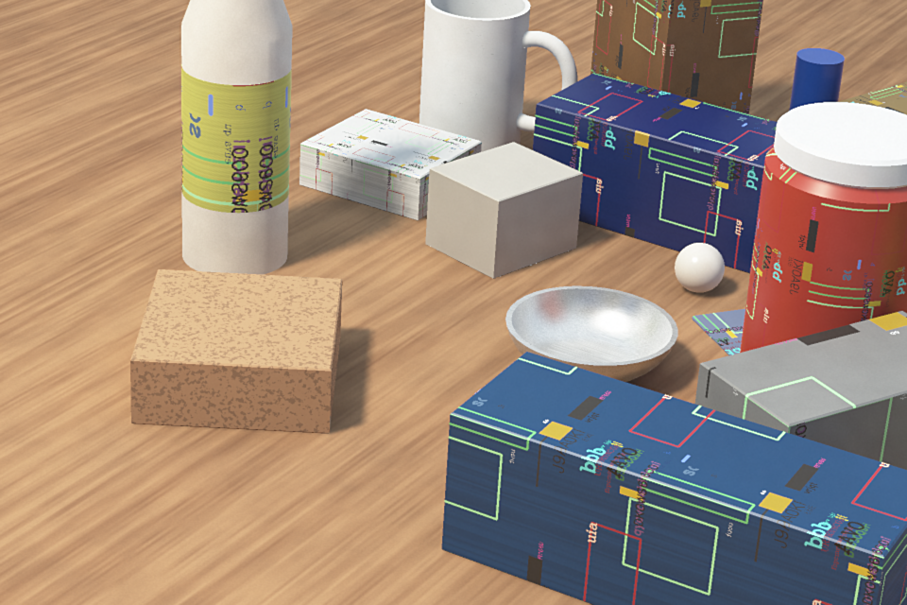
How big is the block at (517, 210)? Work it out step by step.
Real span: about 8.8 cm
Endpoints: (427, 206), (578, 214)
Apparent span = sqrt((578 - 427)^2 + (214 - 206)^2) = 151 px
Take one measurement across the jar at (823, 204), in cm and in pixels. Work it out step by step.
Real span: about 11.5 cm
Endpoints: (823, 103), (823, 330)
Apparent span = 330 - 103 = 227 px
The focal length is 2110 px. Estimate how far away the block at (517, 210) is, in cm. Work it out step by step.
Distance from the camera = focal length * real span / apparent span = 2110 * 8.8 / 151 = 123.0 cm
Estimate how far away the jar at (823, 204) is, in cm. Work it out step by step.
Distance from the camera = focal length * real span / apparent span = 2110 * 11.5 / 227 = 106.9 cm
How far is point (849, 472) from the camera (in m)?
0.890
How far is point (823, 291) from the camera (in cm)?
102.3
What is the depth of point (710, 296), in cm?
119.6
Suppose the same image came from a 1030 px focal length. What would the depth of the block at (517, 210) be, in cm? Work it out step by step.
Distance from the camera = focal length * real span / apparent span = 1030 * 8.8 / 151 = 60.0 cm
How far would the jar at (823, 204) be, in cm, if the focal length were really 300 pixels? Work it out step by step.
Distance from the camera = focal length * real span / apparent span = 300 * 11.5 / 227 = 15.2 cm
